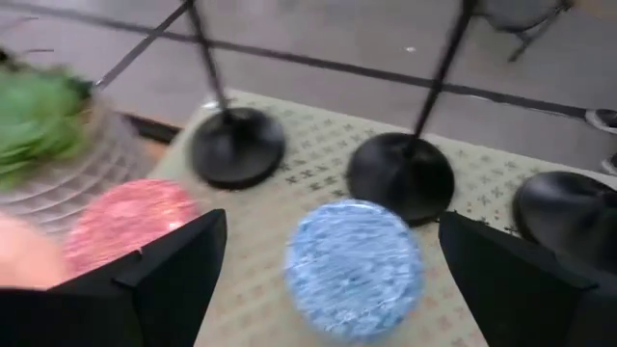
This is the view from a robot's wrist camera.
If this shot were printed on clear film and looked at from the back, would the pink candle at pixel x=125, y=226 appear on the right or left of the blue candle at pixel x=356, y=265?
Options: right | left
right
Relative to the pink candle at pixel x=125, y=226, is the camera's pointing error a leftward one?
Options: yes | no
no
